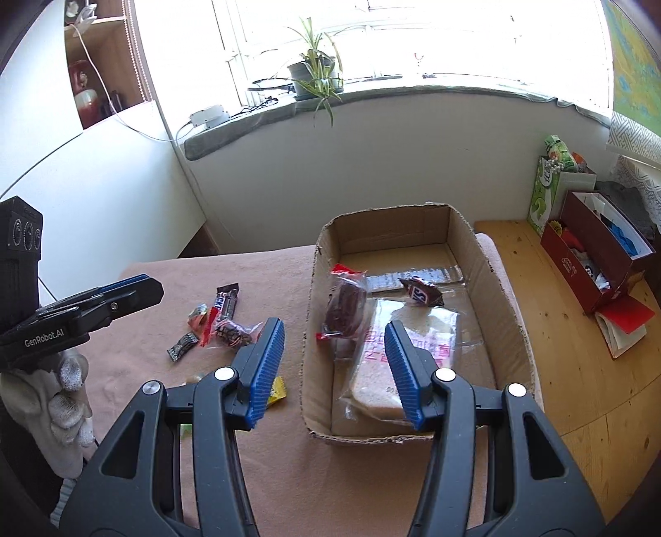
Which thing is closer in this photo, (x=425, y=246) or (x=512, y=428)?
(x=512, y=428)

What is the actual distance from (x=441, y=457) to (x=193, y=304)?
400 millimetres

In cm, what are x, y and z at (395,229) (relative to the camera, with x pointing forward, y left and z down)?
(33.2, -8.4, -4.2)

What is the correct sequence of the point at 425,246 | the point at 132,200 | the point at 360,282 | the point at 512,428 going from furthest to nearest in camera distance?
the point at 132,200, the point at 425,246, the point at 360,282, the point at 512,428

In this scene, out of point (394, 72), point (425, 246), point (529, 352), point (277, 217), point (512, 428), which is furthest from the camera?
point (394, 72)

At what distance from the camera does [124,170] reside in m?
0.507

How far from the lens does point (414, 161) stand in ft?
2.143

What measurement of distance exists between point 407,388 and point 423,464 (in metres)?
0.147

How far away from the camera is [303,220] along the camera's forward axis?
2.726 feet

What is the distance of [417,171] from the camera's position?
0.670 m

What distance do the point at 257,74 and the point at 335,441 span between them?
1586 mm

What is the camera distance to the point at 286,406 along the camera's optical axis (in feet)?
0.704

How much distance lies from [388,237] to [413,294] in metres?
0.131

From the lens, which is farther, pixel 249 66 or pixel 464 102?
pixel 249 66

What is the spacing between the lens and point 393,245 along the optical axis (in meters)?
0.345

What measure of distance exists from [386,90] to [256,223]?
1.967 feet

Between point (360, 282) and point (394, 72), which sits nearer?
point (360, 282)

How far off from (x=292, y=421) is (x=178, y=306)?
0.281 meters

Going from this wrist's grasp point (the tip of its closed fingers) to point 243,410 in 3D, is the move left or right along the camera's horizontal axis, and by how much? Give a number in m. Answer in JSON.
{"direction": "left", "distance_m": 0.028}

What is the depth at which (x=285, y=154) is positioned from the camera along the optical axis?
68.5cm

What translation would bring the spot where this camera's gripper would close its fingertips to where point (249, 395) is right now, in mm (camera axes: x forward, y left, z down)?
(-60, 27, 6)

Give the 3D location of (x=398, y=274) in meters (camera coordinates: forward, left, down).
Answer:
(0.309, -0.082, 0.017)

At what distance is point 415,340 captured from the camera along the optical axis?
0.196 meters

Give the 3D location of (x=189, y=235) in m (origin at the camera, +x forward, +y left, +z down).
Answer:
(0.808, 0.509, -0.092)

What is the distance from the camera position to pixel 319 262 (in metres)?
0.276

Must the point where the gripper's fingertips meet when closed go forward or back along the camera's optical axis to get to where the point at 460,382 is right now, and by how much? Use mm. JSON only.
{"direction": "back", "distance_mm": 59}

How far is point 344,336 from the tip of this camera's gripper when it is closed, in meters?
0.093
